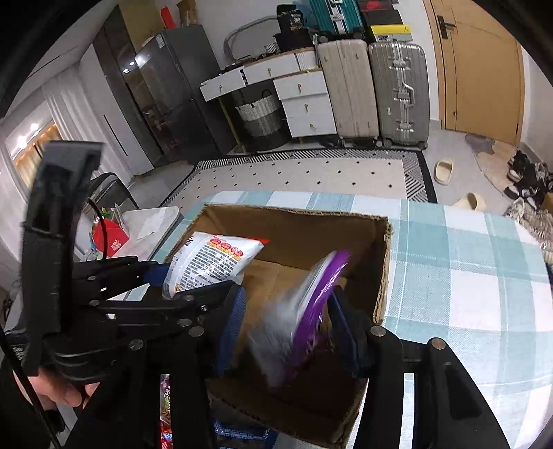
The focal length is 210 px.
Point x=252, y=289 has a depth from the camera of 0.27 m.
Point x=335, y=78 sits 1.30 m from the camera.
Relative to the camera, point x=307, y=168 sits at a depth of 1.57 m.
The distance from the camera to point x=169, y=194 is 2.03 m.
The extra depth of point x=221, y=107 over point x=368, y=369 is 1.82 m.
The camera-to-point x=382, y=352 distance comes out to 0.06 m.
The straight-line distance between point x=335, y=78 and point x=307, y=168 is 0.81 m.
